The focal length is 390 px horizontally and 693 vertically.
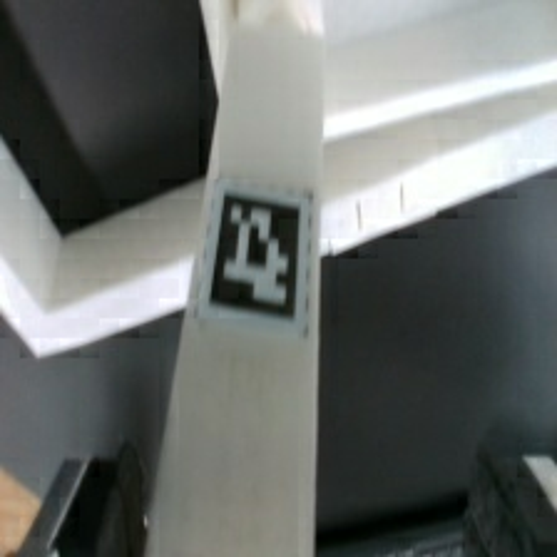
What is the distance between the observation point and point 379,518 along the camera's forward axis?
45.9cm

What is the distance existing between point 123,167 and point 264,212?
0.414 ft

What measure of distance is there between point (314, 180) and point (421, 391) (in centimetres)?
25.1

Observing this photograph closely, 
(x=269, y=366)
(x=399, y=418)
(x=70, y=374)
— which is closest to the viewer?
(x=269, y=366)

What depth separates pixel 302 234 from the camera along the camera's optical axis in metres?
0.106

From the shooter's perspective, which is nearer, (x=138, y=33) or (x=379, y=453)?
(x=138, y=33)

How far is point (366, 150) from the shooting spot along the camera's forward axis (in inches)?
7.16

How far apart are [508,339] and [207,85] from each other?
250 mm

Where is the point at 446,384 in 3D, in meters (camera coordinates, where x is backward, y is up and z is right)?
(-0.327, -0.051, 0.136)

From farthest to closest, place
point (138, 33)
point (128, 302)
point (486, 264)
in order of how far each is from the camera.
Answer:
1. point (486, 264)
2. point (128, 302)
3. point (138, 33)

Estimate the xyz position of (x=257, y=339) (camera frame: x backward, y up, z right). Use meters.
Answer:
(-0.095, -0.009, -0.006)

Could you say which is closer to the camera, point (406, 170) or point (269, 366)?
point (269, 366)

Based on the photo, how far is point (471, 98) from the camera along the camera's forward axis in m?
0.161

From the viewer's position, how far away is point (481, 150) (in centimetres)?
17.2

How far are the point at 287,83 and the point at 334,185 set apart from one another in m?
0.060

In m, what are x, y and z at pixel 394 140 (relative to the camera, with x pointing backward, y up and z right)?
(-0.178, 0.034, 0.050)

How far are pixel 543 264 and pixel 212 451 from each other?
0.846ft

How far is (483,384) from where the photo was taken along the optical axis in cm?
33.0

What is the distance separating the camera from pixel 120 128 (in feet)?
0.636

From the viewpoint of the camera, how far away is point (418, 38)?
0.558 feet

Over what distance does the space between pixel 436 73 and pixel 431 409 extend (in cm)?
22.5

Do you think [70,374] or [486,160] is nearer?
[486,160]

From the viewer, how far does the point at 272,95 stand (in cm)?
12.7
